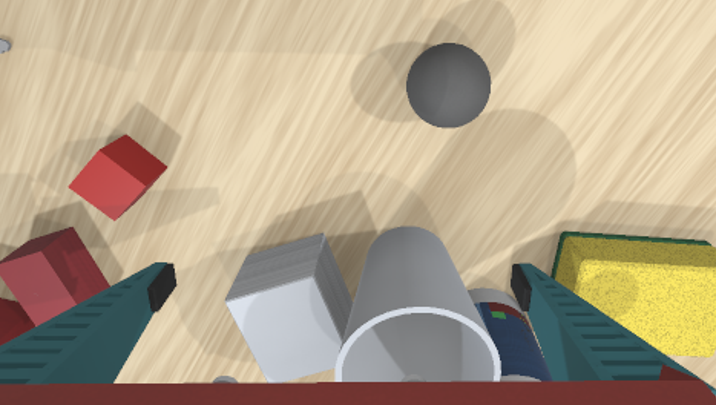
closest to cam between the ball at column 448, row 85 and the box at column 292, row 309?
The ball.
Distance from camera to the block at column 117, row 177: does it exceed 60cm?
No.
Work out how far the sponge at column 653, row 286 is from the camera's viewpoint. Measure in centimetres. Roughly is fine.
27cm.
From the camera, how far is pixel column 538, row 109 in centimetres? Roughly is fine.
26cm.
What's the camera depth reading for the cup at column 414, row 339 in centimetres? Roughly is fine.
29cm.
